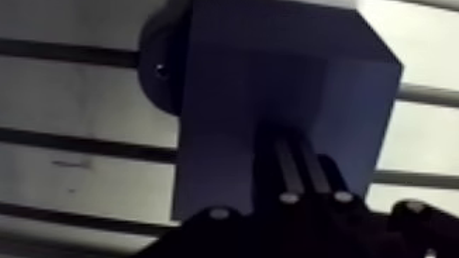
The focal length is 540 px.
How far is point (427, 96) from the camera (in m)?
0.260
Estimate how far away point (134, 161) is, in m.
0.278
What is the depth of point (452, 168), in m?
0.272
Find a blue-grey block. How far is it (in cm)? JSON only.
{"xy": [292, 66], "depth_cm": 17.8}
